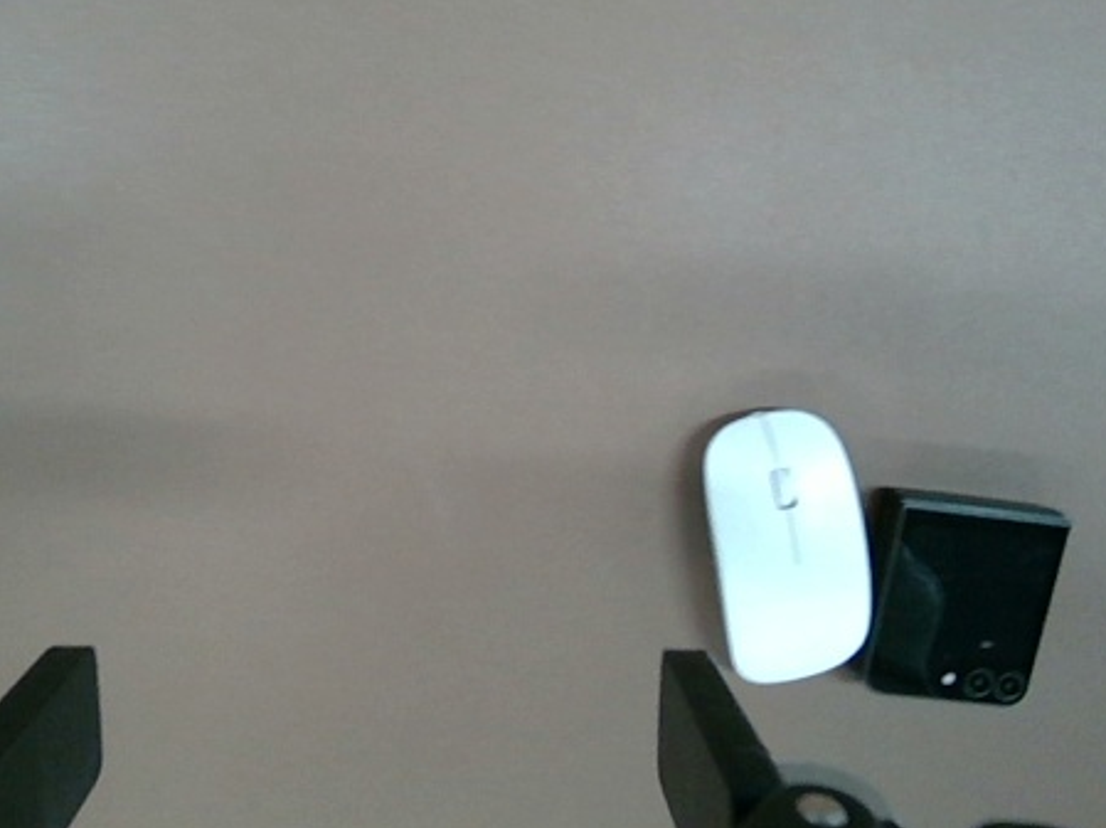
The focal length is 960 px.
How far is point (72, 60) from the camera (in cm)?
34.4
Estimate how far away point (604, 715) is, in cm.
39.5
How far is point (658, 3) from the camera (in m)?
0.352
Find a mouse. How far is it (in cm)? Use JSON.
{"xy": [789, 540], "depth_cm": 36.3}
